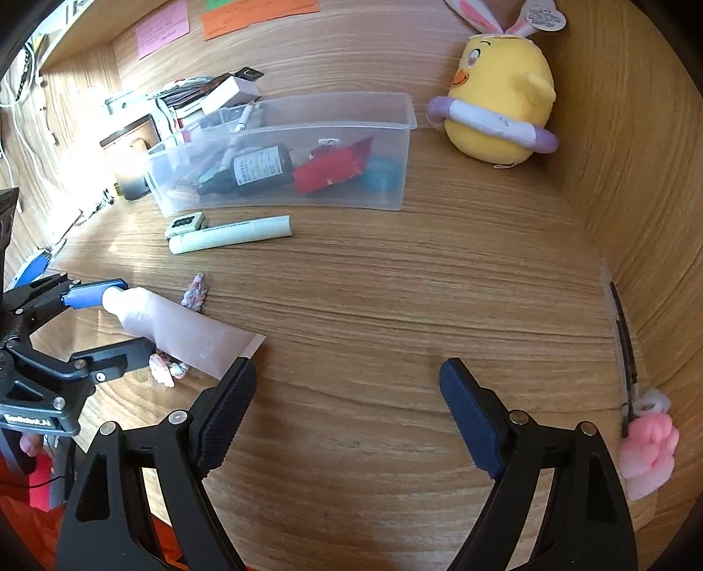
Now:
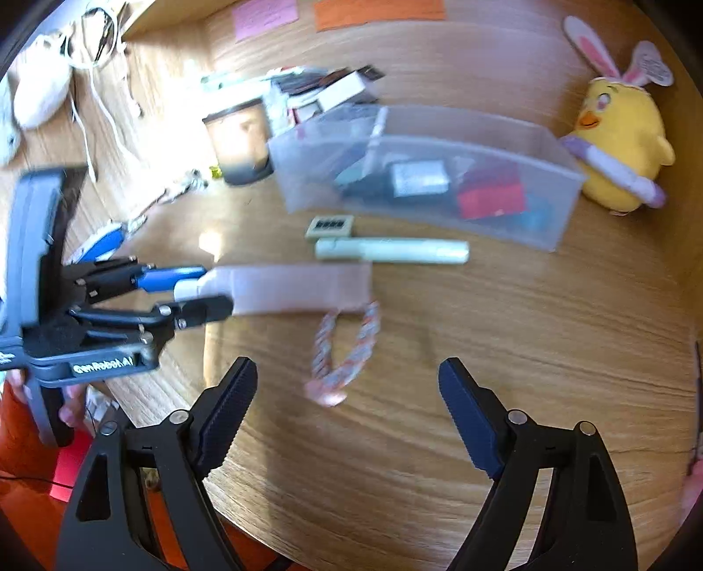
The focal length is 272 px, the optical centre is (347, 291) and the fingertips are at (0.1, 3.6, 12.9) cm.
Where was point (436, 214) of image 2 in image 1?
[282, 195]
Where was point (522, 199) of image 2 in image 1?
[351, 163]
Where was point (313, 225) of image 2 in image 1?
[170, 226]
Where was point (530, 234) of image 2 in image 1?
[370, 196]
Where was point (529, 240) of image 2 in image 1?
[371, 202]
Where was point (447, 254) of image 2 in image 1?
[271, 229]
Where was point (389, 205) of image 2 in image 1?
[241, 195]
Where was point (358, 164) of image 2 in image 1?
[219, 163]
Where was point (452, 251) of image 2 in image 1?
[275, 226]
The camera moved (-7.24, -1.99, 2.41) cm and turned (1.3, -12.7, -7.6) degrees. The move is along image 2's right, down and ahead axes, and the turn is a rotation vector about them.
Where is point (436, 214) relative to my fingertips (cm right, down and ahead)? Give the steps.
Match in image 1: (282, 195)
Lens distortion: too large to triangulate
Depth by eye ≈ 20.4 cm
Right of the camera ≈ 7.1 cm
Down from the camera ≈ -6.2 cm
Offset = (right, down, depth) − fingertips = (7.1, -6.2, 20.4) − (0.1, 3.6, 12.9) = (7.0, -9.8, 7.5) cm
Between the fingers? no
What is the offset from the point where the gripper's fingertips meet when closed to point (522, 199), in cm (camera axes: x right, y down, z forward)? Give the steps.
Match in image 1: (351, 163)
Lens distortion: too large to triangulate
Depth by eye ≈ 15.7 cm
Right of the camera ≈ 12.5 cm
Down from the camera ≈ -6.6 cm
Offset = (right, down, depth) − fingertips = (12.5, -6.6, 15.7) − (0.1, 3.6, 12.9) = (12.4, -10.2, 2.8) cm
Between the fingers? no
